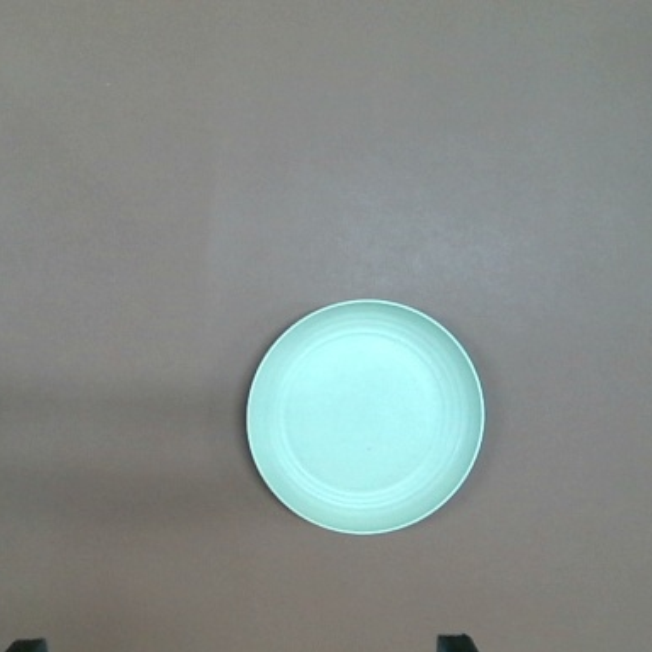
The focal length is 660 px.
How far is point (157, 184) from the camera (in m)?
0.612
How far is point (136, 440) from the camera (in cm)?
64.9
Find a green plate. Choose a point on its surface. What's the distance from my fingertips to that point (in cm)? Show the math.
Where the fingertips would meet: pixel (244, 649), depth ≈ 16.4 cm
Green plate: pixel (364, 408), depth ≈ 63.5 cm
Forward = object depth − fingertip depth = 63.5 − 16.4 = 47.1 cm
Right of the fingertips ≈ 8.5 cm
Down from the fingertips ≈ -6.2 cm
Straight-line distance = √(forward² + right² + down²) = √(47.1² + 8.5² + (-6.2)²) = 48.3 cm
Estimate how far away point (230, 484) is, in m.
0.653
